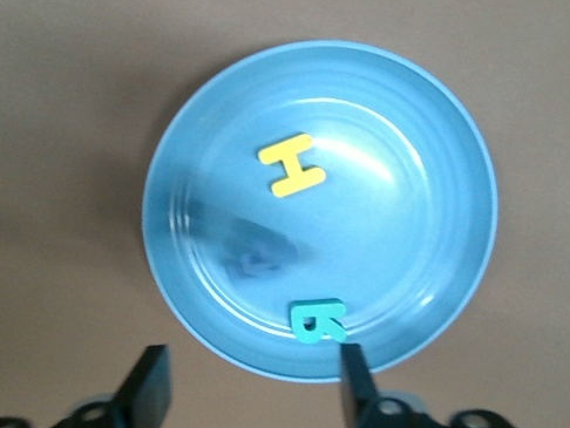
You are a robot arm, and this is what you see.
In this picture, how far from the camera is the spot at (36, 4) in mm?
approx. 236 millimeters
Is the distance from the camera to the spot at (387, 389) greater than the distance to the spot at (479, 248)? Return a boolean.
true
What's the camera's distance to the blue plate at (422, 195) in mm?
approx. 270 millimeters
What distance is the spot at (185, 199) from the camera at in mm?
approx. 259 millimeters
